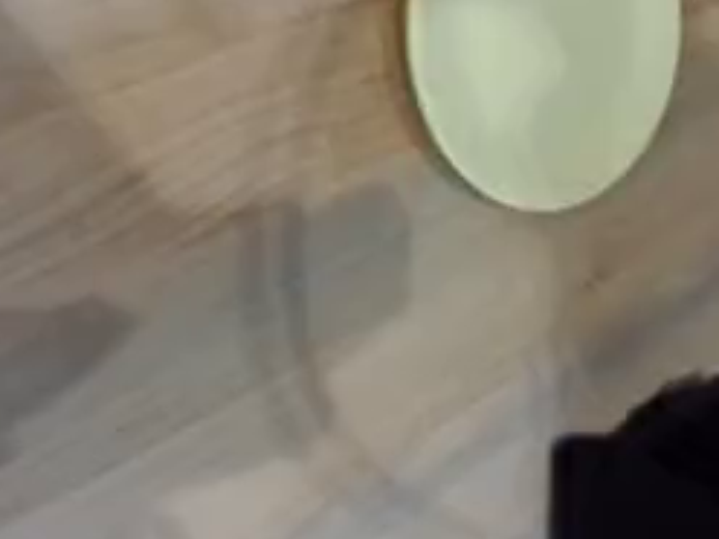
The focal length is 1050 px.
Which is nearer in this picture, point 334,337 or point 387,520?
point 334,337

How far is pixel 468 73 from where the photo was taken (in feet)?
1.067

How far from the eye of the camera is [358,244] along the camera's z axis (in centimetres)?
31.8

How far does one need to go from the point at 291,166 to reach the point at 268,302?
3.9cm

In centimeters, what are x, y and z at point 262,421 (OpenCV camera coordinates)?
(-2.7, 4.4, 31.0)

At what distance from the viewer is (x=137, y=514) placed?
295mm

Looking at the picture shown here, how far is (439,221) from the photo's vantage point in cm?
33.3

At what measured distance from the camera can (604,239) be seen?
0.373 m

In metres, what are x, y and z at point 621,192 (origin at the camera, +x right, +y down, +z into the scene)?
(0.095, -0.028, 0.374)

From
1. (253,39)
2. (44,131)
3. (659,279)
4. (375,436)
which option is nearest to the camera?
(44,131)

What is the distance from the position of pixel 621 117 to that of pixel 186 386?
0.572ft

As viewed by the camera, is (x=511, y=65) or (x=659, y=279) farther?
(x=659, y=279)

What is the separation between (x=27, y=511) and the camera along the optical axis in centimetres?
27.9

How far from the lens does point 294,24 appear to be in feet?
0.969

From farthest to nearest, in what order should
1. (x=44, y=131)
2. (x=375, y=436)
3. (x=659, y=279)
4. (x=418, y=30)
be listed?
(x=659, y=279) → (x=375, y=436) → (x=418, y=30) → (x=44, y=131)

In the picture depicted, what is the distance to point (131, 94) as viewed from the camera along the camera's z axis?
276 millimetres

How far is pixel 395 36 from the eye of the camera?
1.028 ft

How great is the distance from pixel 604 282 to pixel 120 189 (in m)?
0.179

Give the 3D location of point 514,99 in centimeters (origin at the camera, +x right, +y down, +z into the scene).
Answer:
(5.0, -5.4, 33.7)

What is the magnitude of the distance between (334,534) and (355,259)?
8.7 centimetres

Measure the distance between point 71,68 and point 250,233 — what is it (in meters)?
0.062

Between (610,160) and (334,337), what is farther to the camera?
(610,160)

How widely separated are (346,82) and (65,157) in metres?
0.081
